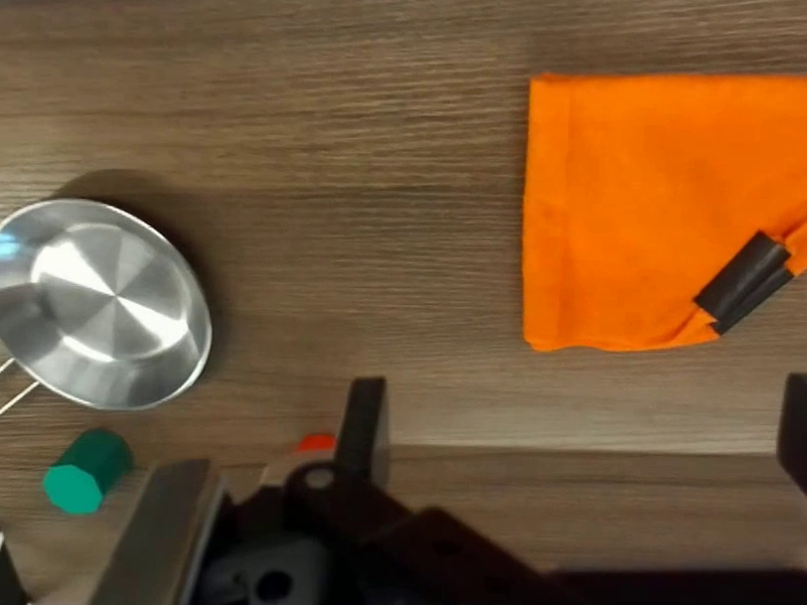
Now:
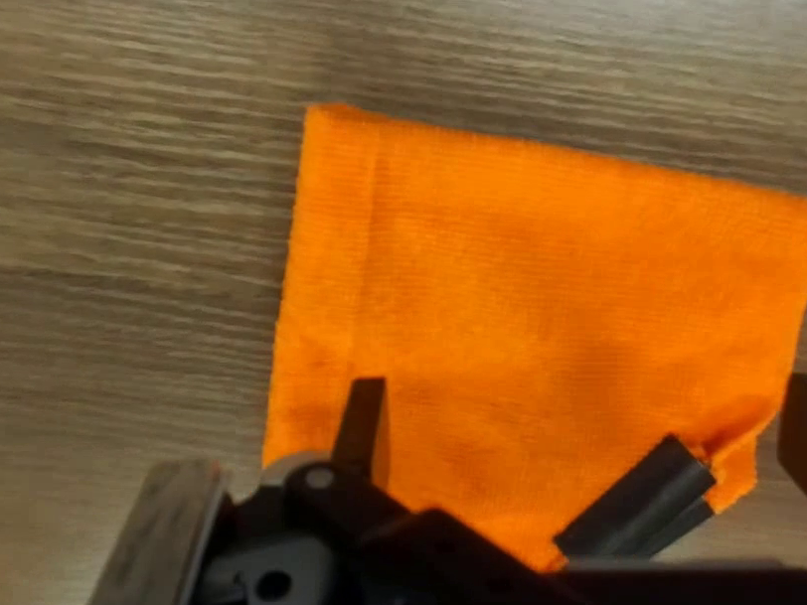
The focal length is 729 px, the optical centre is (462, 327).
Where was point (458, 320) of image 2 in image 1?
[623, 181]
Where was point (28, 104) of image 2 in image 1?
[387, 102]
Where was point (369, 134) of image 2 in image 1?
[564, 88]
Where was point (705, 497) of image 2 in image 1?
[786, 265]
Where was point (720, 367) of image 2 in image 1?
[781, 186]
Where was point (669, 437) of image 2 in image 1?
[758, 232]
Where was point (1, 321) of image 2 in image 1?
[381, 218]
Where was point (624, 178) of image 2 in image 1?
[709, 86]
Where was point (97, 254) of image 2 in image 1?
[426, 175]
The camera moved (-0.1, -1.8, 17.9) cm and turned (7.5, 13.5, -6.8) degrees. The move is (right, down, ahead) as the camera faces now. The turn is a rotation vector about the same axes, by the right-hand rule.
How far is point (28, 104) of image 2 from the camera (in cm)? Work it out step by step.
Same point in image 1: (387, 102)
Lens distortion: small
Corrected for the turn = (387, 102) rotated by (-7.5, -13.5, 6.8) degrees = (234, 177)
Parallax in x = 234 − 28 = 206 px
Pixels from centre = 234 − 462 = -228 px
Depth = (focal length × move right − pixels from centre × move ahead) / parallax = (729 × (-0.1) − (-228) × 17.9) / 206 = (-72.9 − (-4081.2)) / 206 = 4008.3 / 206 = 19.5 cm
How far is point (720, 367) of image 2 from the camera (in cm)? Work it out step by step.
Same point in image 1: (781, 186)
Lens distortion: small
Corrected for the turn = (781, 186) rotated by (-7.5, -13.5, 6.8) degrees = (597, 315)
Parallax in x = 597 − 720 = -123 px
Pixels from centre = 597 − 462 = 135 px
Depth = (focal length × move right − pixels from centre × move ahead) / parallax = (729 × (-0.1) − 135 × 17.9) / (-123) = (-72.9 − 2416.5) / (-123) = -2489.4 / (-123) = 20.2 cm
